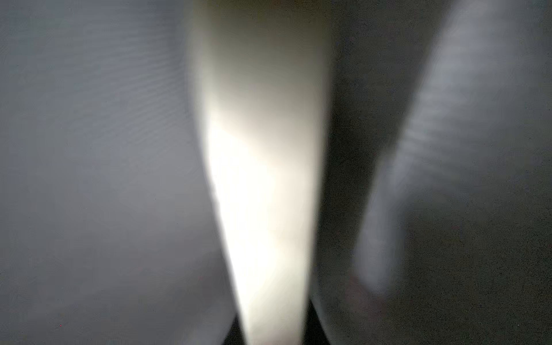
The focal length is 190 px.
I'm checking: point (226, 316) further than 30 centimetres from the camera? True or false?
False.
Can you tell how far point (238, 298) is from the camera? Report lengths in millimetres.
61 millimetres.
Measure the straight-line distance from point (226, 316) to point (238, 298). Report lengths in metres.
0.102 metres.
